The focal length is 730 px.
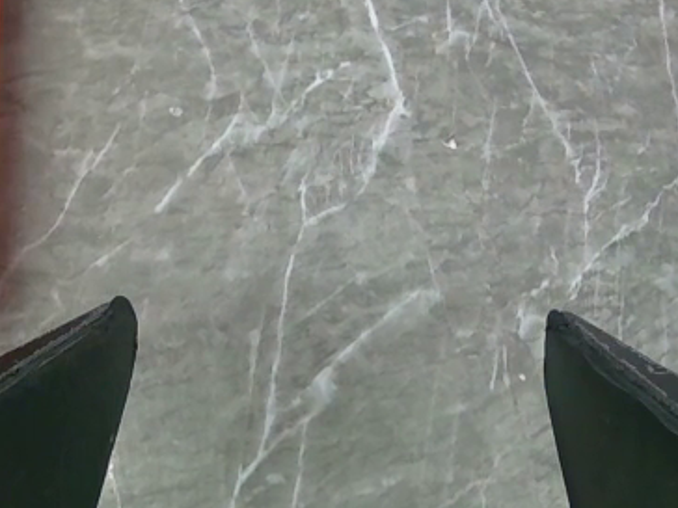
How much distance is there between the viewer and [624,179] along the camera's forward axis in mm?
514

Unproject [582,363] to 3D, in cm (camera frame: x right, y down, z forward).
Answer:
(4.1, 1.8, 12.1)

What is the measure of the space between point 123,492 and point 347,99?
0.268 metres

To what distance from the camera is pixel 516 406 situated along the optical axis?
1.374 ft

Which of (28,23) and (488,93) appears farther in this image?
(488,93)

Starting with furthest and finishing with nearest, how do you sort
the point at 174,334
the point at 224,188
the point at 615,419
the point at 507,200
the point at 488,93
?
1. the point at 488,93
2. the point at 507,200
3. the point at 224,188
4. the point at 174,334
5. the point at 615,419

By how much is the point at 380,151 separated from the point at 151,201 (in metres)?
0.146

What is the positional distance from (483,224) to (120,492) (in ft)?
0.860

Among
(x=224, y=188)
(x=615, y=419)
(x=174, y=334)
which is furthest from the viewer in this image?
(x=224, y=188)

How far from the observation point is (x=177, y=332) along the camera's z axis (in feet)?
1.248

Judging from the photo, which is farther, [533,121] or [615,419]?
[533,121]

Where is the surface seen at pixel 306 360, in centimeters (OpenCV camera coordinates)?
(-1.7, 5.7, 39.4)

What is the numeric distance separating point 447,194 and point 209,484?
226 millimetres

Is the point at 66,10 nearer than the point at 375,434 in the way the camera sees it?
No

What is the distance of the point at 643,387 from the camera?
100 mm

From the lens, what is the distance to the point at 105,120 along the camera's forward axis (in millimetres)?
416

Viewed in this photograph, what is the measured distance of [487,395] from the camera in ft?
1.365

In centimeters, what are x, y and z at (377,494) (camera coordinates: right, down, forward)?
(2.0, 12.3, 37.7)

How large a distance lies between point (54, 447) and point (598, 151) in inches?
18.73

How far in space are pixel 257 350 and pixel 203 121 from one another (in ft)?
0.466

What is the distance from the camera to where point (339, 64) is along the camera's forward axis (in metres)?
0.480

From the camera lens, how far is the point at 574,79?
540 mm

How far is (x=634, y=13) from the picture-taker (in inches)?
23.31
